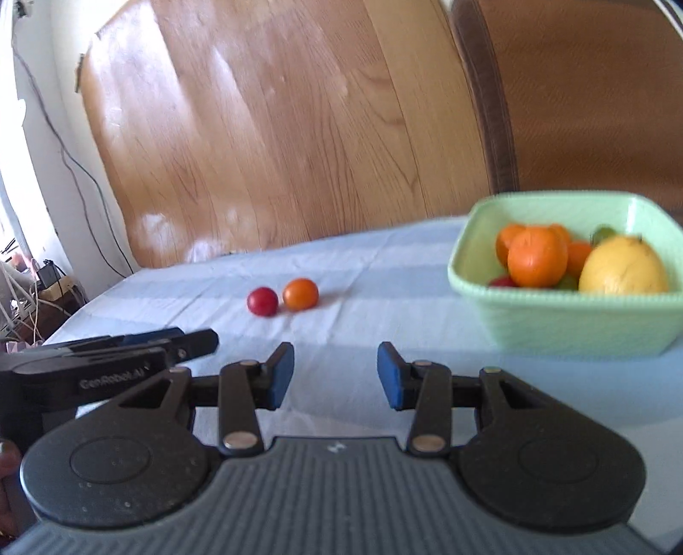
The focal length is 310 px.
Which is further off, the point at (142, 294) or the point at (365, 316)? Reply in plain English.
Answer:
Between the point at (142, 294) and the point at (365, 316), the object deeper in the scene is the point at (142, 294).
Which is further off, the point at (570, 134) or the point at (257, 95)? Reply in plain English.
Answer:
Between the point at (570, 134) and the point at (257, 95), the object deeper in the scene is the point at (257, 95).
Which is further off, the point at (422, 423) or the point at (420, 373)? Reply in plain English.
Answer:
Between the point at (422, 423) and the point at (420, 373), the object deeper in the scene is the point at (420, 373).
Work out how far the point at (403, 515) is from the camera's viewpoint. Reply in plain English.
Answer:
From the look of it, the point at (403, 515) is 3.6 centimeters from the camera.
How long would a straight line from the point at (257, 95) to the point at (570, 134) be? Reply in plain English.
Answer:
Between the point at (257, 95) and the point at (570, 134), the distance is 41.8 centimeters.
